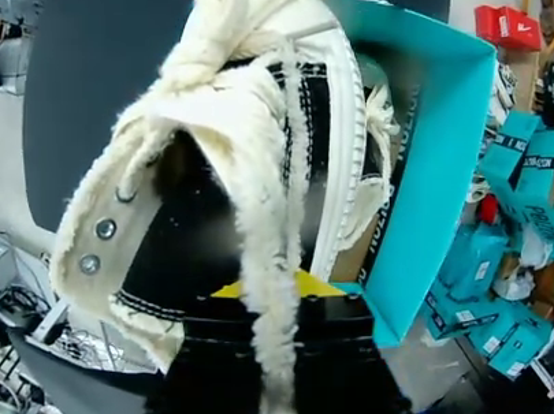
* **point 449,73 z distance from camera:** 28.0 centimeters.
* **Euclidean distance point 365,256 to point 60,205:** 54.1 centimeters.
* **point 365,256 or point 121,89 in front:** Point 121,89.
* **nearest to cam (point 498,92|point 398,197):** Point 398,197.
